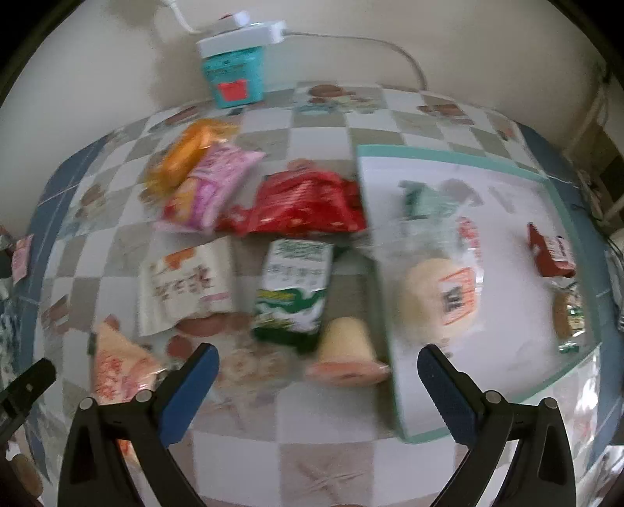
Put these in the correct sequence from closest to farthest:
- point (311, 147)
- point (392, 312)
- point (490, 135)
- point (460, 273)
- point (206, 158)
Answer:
point (460, 273) → point (392, 312) → point (206, 158) → point (311, 147) → point (490, 135)

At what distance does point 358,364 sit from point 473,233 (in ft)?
0.330

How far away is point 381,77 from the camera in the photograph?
0.287m

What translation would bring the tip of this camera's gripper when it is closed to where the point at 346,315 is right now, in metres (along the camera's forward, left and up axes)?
(0.037, -0.020, 0.008)

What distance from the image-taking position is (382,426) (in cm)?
13.7

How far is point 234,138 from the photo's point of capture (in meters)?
0.242

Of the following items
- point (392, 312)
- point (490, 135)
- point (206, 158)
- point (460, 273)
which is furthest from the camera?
point (490, 135)

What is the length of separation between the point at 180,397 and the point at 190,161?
21.4 cm

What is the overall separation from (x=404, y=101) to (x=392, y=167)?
18.2cm

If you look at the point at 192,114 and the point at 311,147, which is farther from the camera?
the point at 192,114

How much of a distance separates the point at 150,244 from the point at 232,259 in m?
0.096

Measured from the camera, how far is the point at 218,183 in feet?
0.571

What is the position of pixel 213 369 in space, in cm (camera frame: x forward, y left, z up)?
(9.5, 4.6, -4.3)

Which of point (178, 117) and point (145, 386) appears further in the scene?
point (178, 117)

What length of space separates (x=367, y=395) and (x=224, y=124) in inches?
11.15

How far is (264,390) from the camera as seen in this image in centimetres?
14.8

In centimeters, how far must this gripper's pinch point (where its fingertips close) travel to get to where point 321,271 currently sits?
4.4

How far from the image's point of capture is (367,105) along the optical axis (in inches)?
10.54

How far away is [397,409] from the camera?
117 mm

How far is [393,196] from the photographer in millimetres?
199

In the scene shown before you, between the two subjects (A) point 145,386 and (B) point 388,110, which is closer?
(A) point 145,386

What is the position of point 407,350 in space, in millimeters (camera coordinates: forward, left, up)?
(153, -64, -53)

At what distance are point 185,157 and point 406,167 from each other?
21.8cm

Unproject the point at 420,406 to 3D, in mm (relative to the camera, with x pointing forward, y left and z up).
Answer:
(139, -73, -93)

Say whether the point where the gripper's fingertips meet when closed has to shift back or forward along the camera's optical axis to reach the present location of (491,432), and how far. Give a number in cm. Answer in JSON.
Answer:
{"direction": "back", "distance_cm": 8.4}

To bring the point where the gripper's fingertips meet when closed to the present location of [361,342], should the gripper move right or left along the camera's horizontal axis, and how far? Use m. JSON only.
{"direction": "right", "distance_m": 0.025}

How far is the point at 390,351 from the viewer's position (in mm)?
129
